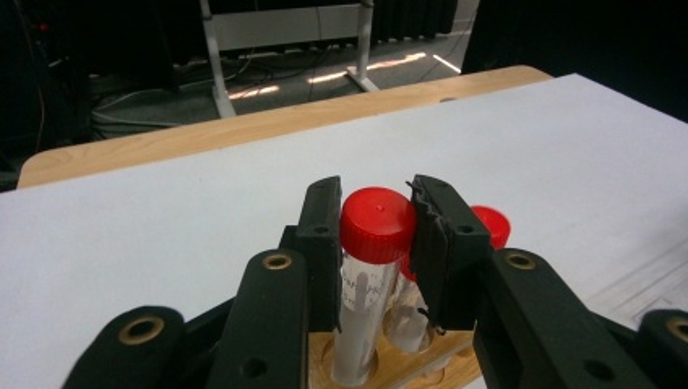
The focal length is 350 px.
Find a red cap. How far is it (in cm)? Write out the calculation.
Location: (378, 213)
Edge pixels: (378, 188), (378, 263)
Span in pixels = 263 - 188 = 75 px
Physical span ≈ 2.2 cm
Distance from the camera = focal length · physical span / span in pixels = 350 · 2.2 / 75 = 10.3 cm
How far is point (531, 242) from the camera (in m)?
0.31
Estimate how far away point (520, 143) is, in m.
0.43
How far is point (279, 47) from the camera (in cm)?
213.0
